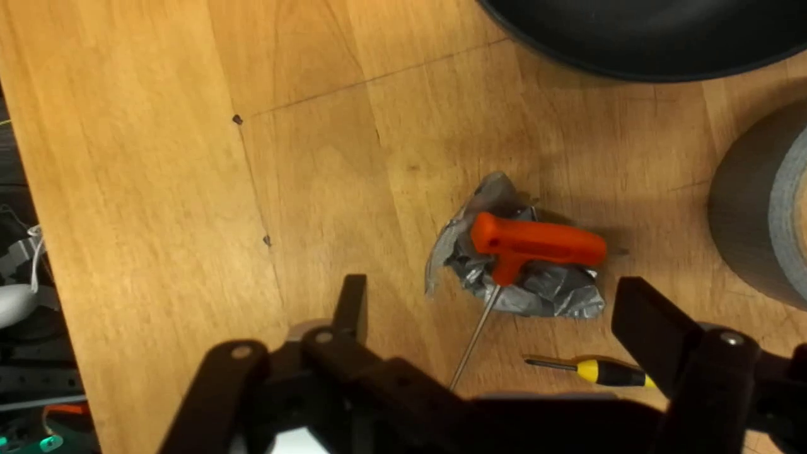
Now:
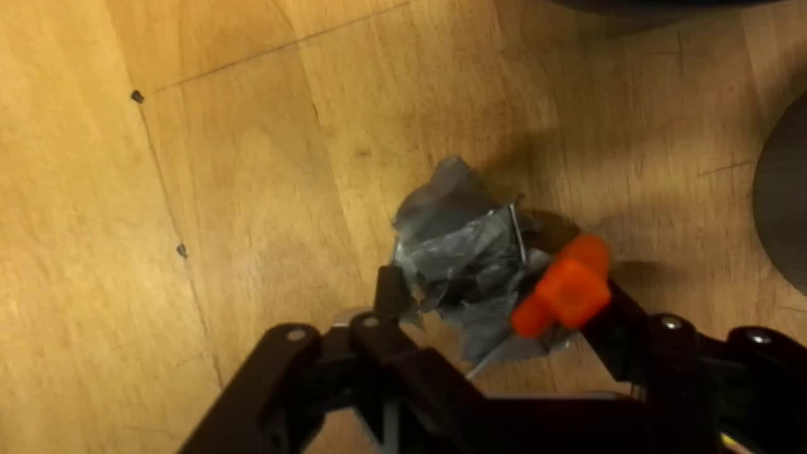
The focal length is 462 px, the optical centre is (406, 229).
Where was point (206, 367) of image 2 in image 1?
[282, 332]
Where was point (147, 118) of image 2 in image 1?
[245, 136]
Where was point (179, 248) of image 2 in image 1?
[265, 238]
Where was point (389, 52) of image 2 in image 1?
[436, 91]
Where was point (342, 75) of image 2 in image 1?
[399, 108]
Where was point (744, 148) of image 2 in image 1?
[702, 171]
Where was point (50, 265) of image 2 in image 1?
[159, 249]
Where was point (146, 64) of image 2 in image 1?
[246, 95]
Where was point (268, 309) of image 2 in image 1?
[333, 287]
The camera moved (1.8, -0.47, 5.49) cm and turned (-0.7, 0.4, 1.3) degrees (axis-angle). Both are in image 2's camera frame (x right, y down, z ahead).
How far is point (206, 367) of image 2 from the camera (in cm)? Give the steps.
Same point in image 1: (282, 332)
Lens distortion: small
Without the rotation = (282, 332) rotated by (0.7, -0.4, -1.3) degrees = (281, 329)
Disparity in x = 281 - 206 = 75 px
Pixels from centre = 281 - 406 = -125 px
Depth = (focal length × move right - pixels from centre × move ahead) / disparity = (462 × 1.8 - (-125) × 5.49) / 75 = (831.6 - (-686.25)) / 75 = 1517.85 / 75 = 20.2 cm
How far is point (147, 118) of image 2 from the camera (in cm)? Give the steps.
Same point in image 1: (245, 136)
Lens distortion: small
Without the rotation = (245, 136) rotated by (0.7, -0.4, -1.3) degrees = (239, 134)
Disparity in x = 239 - 147 = 92 px
Pixels from centre = 239 - 406 = -167 px
Depth = (focal length × move right - pixels from centre × move ahead) / disparity = (462 × 1.8 - (-167) × 5.49) / 92 = (831.6 - (-916.83)) / 92 = 1748.43 / 92 = 19.0 cm
